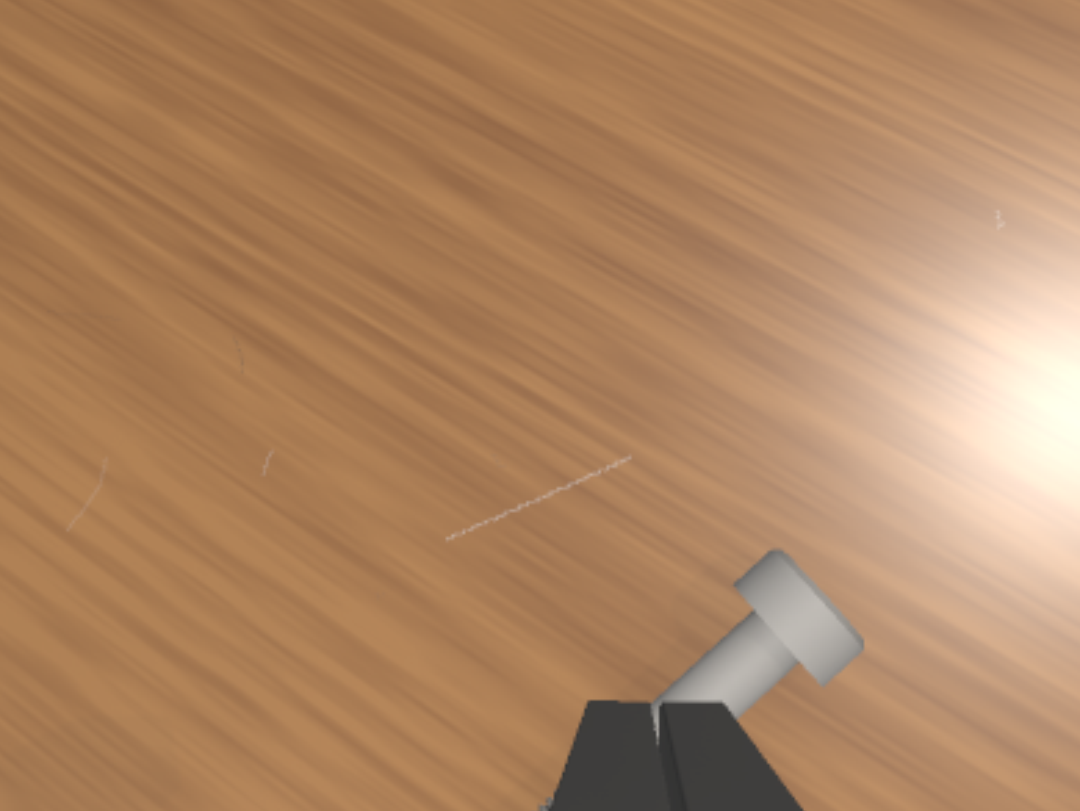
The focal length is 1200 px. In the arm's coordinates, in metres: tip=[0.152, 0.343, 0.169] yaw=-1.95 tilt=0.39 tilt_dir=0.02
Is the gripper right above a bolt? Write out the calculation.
Bolt: at (726, 676)
Where the gripper would land: (697, 669)
Gap right in the picture ≈ 0.005 m
Gap up in the picture ≈ -0.001 m
Picture right, in the arm's axes = (cos(yaw), sin(yaw)) = (cos(-1.95), sin(-1.95)) = (-0.370, -0.929)
Picture up, in the arm's axes = (-sin(yaw), cos(yaw)) = (0.929, -0.370)
Move = gap right × picture right + gap up × picture up = 0.005 × (-0.370, -0.929) + (-0.001) × (0.929, -0.370) = (-0.003, -0.004) m
Goal = tip + move = (0.152, 0.343) + (-0.003, -0.004) = (0.149, 0.339) m
Distance to move = √((-0.003)² + (-0.004)²) = 0.005 m
Lined up (within 0.02 m)? 0.005 < 0.02, so yes
